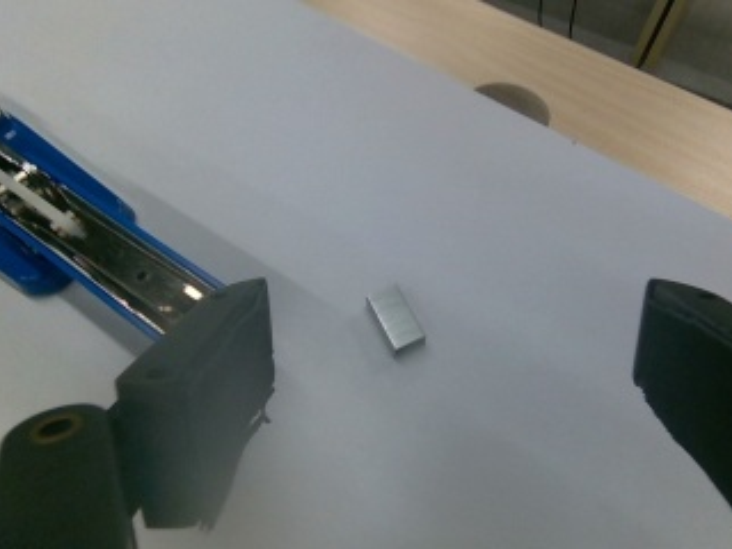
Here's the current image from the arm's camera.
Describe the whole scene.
Two dark gripper fingers reach over a white surface with a small silvery block lying between them. A blue and metallic stapler, open, is partly visible on the left. A strip of light wood-grained surface runs along the top right.
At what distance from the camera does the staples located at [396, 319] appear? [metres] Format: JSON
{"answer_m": 0.180}
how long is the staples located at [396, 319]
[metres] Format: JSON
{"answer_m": 0.024}
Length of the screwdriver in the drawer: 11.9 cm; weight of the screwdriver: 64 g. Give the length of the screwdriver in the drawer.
11.9 cm
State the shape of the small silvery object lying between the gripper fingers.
A rectangular block
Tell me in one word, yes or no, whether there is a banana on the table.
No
